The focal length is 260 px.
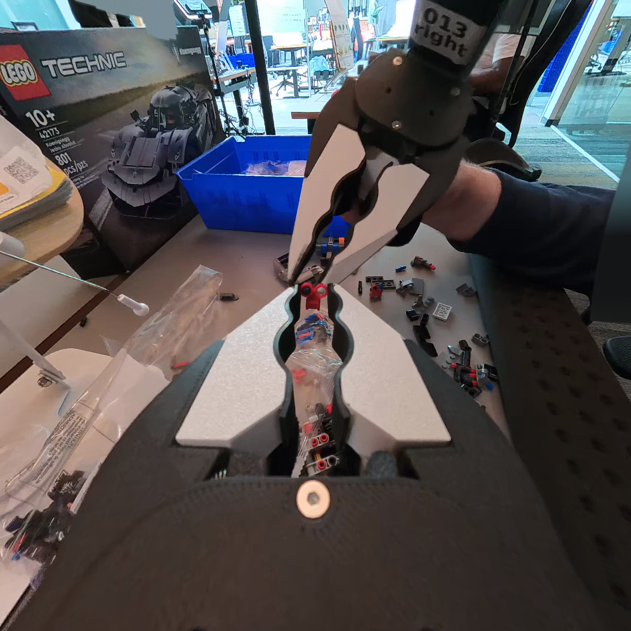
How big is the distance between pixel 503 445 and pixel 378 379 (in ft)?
0.106

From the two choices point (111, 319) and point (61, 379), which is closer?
point (61, 379)

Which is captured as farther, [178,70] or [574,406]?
[178,70]

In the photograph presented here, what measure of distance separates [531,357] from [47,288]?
2.085 feet

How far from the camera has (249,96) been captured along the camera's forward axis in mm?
3372

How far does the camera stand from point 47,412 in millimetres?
258

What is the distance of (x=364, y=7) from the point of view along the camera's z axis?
14.566 ft

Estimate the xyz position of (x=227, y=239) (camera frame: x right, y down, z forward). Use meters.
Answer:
(-0.156, -0.136, 0.472)

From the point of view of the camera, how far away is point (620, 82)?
2.959 meters

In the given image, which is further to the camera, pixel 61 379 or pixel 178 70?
pixel 178 70

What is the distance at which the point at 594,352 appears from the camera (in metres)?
0.254

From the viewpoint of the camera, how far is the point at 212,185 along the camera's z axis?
422mm

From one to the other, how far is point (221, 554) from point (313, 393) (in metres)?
0.223

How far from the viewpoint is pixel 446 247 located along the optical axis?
41.8cm

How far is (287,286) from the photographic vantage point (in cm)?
37.6

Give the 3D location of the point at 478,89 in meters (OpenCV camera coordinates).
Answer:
(0.871, -1.209, 1.419)

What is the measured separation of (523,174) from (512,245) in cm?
20.0
